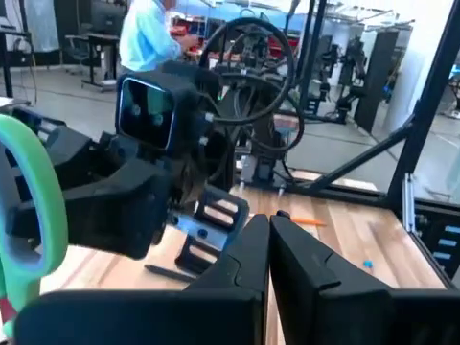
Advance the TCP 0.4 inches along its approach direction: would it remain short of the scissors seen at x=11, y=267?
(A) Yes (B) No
A
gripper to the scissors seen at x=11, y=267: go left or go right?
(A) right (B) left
B
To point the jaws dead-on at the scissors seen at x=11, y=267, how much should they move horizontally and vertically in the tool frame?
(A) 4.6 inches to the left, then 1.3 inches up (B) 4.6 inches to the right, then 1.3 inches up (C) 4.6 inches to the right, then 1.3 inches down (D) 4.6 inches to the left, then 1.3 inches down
D
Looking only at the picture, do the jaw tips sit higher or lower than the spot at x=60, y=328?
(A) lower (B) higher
B
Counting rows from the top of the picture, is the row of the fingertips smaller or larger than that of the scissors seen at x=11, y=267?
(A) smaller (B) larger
A
